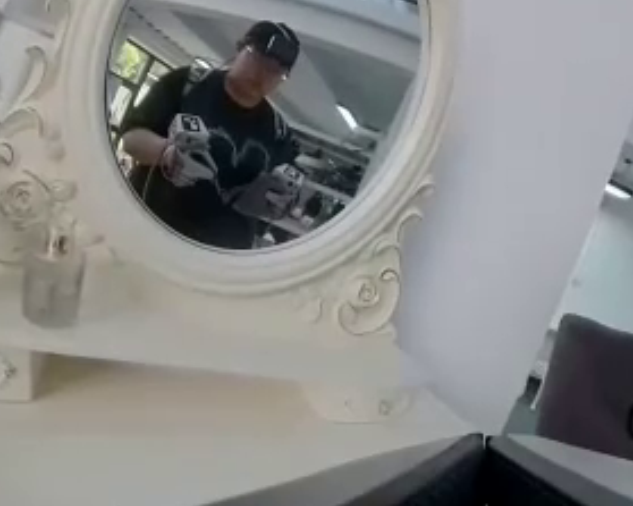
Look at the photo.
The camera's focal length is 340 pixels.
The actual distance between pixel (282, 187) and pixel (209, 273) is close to 17 centimeters.
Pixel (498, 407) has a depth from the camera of 77 centimeters.
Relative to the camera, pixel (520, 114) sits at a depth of 72 centimeters.
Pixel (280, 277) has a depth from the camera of 54 centimeters.
